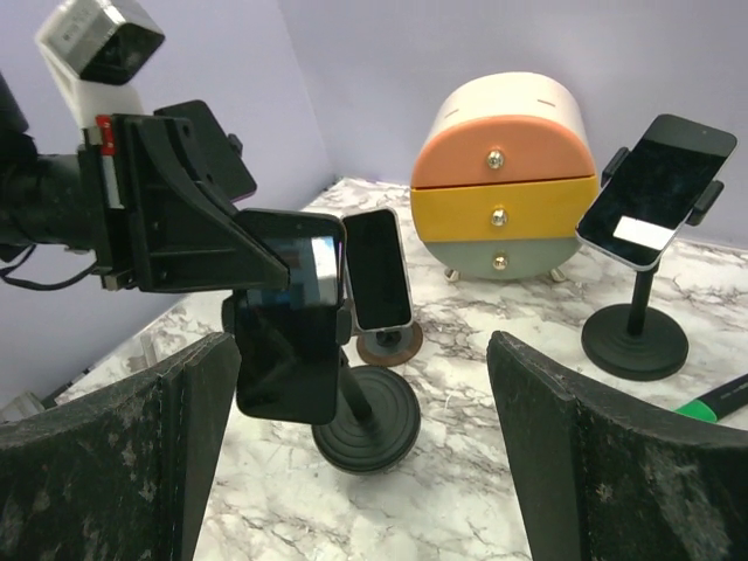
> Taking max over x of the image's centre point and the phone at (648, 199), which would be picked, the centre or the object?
The object
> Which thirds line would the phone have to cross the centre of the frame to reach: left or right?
Left
